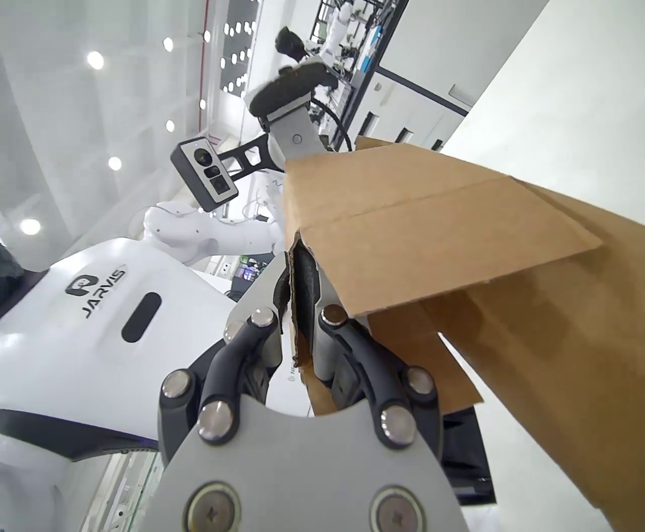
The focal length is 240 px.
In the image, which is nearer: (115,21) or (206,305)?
(206,305)

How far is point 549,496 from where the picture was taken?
0.676 ft

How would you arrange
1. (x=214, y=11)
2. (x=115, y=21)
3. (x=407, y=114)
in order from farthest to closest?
(x=214, y=11), (x=115, y=21), (x=407, y=114)

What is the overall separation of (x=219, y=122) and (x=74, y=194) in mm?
3815

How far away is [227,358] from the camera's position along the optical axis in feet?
0.24

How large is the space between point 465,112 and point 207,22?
20.167 feet

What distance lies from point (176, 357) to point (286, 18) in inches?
252.75

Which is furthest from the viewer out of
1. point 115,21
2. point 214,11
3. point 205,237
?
point 214,11

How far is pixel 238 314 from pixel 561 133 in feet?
1.63

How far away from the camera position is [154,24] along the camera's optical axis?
3.47 meters

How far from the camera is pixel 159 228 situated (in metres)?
0.47

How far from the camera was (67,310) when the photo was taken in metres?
0.26

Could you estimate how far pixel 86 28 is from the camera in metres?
2.58

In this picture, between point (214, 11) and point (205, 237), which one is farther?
point (214, 11)

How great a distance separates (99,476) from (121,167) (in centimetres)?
474.0

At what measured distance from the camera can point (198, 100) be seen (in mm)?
5109

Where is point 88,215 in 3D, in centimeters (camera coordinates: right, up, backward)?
(-340.0, 66.8, -352.2)

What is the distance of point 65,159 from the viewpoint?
9.662 feet

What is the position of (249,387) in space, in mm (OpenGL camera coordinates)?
(-19, -38, -72)

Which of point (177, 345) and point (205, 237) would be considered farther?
point (205, 237)

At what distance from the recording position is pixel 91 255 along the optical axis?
32.8 cm

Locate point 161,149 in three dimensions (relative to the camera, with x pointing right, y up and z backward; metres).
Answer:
(-2.939, 2.131, -4.574)

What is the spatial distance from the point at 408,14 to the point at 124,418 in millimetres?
1007
